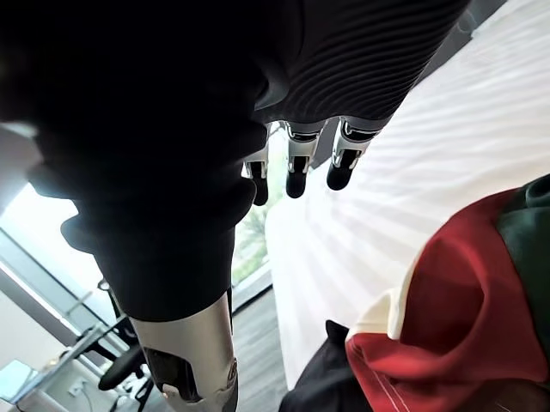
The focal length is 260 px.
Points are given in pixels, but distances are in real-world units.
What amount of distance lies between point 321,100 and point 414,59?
27mm

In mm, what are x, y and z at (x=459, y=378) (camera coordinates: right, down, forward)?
(112, 95, 150)

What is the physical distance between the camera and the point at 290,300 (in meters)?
0.516

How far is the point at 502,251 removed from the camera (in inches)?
6.21

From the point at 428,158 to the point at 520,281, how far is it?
475mm

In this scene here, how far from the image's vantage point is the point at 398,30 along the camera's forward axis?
2.39 inches

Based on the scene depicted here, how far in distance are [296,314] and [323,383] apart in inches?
8.65

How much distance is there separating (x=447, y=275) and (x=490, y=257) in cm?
2.7

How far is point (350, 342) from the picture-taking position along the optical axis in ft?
0.731

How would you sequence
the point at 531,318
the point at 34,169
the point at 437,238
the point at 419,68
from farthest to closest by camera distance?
1. the point at 437,238
2. the point at 531,318
3. the point at 419,68
4. the point at 34,169

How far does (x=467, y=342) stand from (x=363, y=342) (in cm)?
7.6

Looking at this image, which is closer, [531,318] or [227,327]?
[227,327]

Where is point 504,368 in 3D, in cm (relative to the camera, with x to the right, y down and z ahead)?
(13.0, 8.4, 13.9)

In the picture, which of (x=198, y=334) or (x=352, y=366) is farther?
(x=352, y=366)

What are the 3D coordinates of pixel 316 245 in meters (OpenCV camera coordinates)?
(0.115, 0.067, 0.609)

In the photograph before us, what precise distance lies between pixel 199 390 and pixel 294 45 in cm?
9.7

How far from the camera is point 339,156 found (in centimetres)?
15.0

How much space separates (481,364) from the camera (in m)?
0.145

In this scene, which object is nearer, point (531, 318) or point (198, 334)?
point (198, 334)

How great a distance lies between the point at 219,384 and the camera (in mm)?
80

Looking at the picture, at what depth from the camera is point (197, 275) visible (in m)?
0.059

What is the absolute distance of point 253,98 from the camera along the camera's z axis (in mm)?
60

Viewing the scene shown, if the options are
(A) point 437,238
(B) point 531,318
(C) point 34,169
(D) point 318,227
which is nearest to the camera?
(C) point 34,169
